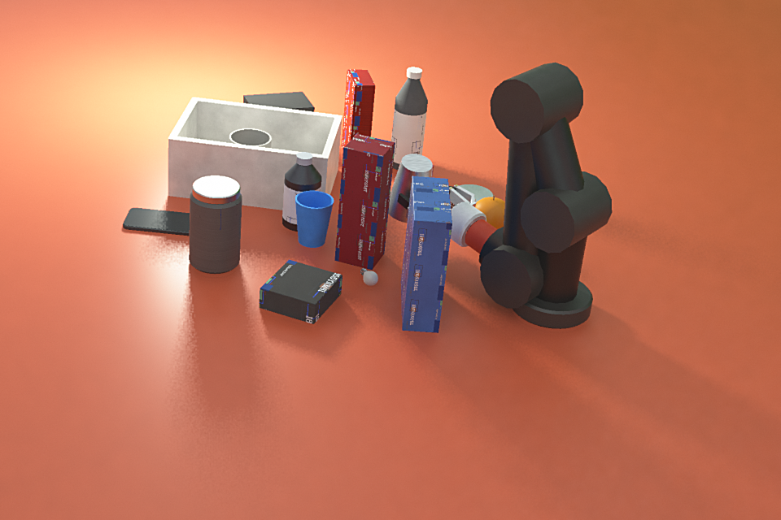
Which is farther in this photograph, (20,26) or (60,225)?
(20,26)

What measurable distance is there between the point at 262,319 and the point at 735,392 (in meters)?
0.77

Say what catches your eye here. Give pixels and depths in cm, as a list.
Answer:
- bulb (369, 277): 233.4 cm
- box (300, 292): 223.7 cm

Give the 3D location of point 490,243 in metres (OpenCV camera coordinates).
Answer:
(0.172, -0.029, 2.314)

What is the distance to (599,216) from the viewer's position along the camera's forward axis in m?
2.23

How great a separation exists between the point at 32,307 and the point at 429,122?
1.10 meters

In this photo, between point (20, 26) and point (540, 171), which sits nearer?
point (540, 171)

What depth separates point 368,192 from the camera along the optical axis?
7.634 feet

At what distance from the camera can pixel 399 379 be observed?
211.4 centimetres

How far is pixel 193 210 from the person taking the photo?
7.514ft

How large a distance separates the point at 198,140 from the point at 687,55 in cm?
151.8

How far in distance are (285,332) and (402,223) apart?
1.483 feet

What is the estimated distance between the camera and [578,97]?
220.4 cm

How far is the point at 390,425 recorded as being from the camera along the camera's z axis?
79.04 inches

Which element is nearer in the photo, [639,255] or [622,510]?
[622,510]

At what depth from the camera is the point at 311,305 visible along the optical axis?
2211 millimetres

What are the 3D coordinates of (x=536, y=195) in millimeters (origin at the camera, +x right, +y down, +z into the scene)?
(238, -105, 2201)

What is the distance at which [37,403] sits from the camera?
1.98m
